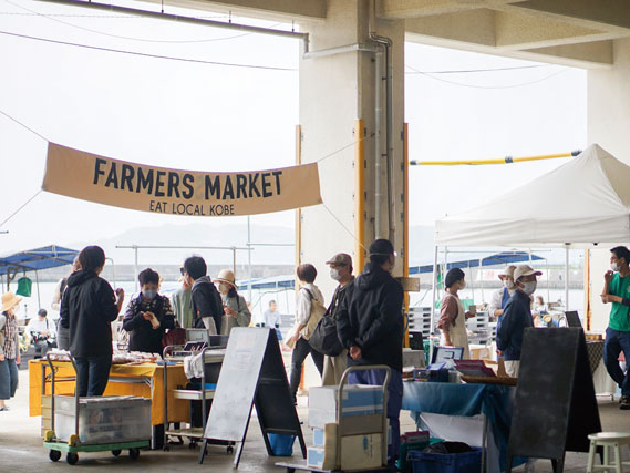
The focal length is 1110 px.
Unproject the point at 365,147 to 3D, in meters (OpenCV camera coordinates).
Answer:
(0.60, -1.05, 13.19)

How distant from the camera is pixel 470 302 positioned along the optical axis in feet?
92.2

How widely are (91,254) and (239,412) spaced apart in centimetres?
201

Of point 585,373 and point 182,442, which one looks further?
point 182,442

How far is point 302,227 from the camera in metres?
13.9

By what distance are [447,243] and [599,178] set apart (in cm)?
178

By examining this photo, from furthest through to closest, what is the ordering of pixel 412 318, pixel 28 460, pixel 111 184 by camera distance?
pixel 412 318 > pixel 111 184 > pixel 28 460

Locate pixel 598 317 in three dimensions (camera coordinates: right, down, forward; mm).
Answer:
(4328, 1234, 17024)

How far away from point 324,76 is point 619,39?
5.60 meters

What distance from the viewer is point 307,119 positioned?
13765mm

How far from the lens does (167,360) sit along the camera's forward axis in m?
9.56

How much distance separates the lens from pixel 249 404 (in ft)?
27.5

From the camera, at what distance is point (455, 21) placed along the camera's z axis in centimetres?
1492

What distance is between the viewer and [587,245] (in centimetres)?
1505

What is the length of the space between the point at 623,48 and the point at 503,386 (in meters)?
10.2

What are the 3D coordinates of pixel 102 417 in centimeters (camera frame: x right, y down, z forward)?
(-170, 144, 890)

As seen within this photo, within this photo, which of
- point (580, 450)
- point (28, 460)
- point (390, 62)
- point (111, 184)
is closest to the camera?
point (580, 450)

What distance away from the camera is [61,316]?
979 centimetres

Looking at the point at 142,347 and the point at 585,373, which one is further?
the point at 142,347

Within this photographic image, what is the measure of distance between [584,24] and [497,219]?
3.54 meters

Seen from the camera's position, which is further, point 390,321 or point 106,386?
point 106,386

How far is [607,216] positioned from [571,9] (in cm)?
344

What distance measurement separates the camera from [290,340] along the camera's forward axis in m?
11.1
